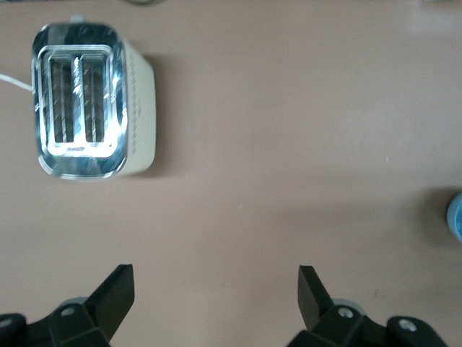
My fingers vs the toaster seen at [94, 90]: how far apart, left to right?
From here, 22.5 centimetres to the left.
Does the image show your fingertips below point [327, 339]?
No.
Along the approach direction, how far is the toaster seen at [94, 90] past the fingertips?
32.1 centimetres forward.
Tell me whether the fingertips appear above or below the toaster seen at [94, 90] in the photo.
The fingertips appear below the toaster seen at [94, 90] in the photo.
